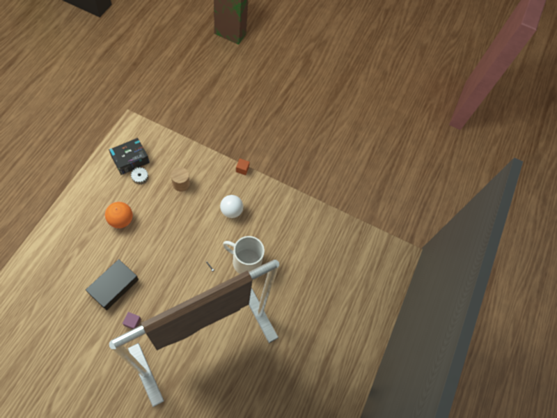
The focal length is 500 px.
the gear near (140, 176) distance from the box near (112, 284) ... 34 cm.
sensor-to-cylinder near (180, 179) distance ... 146 cm.
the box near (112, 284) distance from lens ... 132 cm.
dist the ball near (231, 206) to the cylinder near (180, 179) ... 17 cm.
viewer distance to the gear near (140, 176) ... 149 cm.
